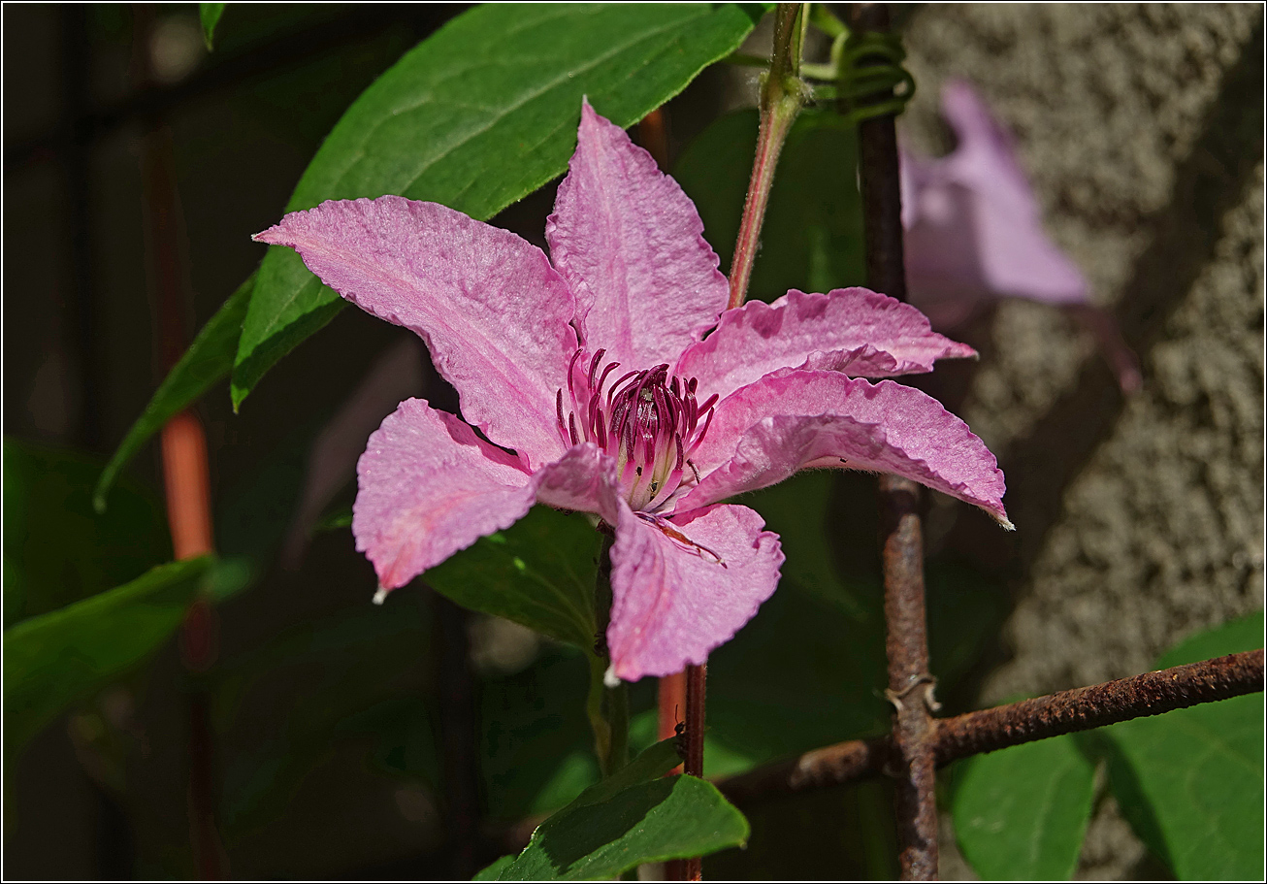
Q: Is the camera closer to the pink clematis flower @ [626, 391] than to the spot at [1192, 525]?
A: yep
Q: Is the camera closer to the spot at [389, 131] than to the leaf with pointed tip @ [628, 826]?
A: nope
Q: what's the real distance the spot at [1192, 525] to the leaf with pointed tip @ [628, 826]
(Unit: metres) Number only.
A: 0.170
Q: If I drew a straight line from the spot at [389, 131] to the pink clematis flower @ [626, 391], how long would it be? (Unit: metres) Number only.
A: 0.069
